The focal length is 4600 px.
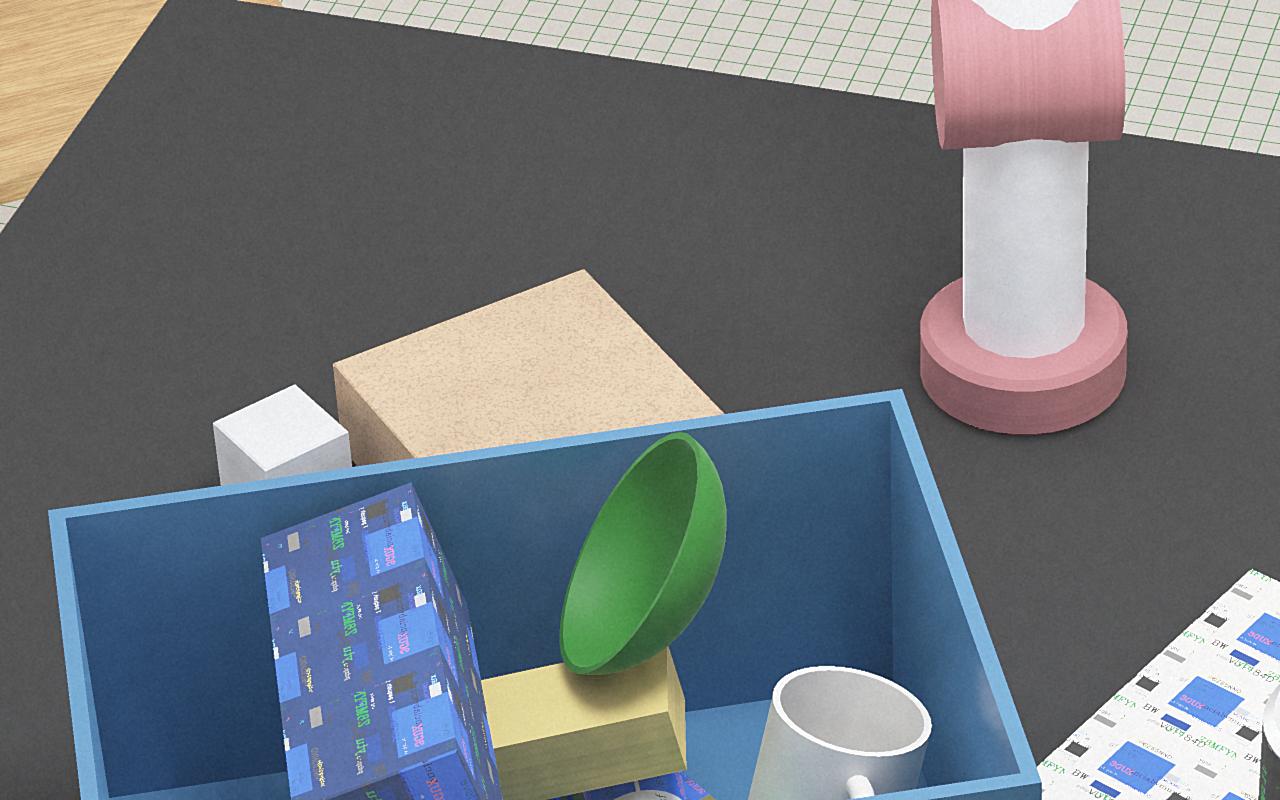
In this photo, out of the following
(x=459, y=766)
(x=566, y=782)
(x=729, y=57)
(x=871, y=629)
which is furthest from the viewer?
(x=729, y=57)

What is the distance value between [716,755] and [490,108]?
541 millimetres

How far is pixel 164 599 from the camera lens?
2034mm

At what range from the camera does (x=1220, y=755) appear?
206.7 centimetres

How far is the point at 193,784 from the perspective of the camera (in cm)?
210.4

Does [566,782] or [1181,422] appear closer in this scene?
[566,782]

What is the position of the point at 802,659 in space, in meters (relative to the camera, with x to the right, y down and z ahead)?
(0.075, 0.120, 2.121)

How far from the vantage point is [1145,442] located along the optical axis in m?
2.274

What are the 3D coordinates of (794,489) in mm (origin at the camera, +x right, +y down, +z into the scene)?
(69, 40, 2058)

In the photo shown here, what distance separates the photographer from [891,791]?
1.944 metres

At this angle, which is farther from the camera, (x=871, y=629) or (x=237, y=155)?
(x=237, y=155)

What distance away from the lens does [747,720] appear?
212.3 cm

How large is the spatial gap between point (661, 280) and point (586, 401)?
18.0 centimetres

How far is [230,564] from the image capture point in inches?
79.84

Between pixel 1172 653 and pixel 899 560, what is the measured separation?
145 mm

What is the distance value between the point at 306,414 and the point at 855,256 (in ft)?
1.081

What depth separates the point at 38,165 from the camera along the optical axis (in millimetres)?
3350
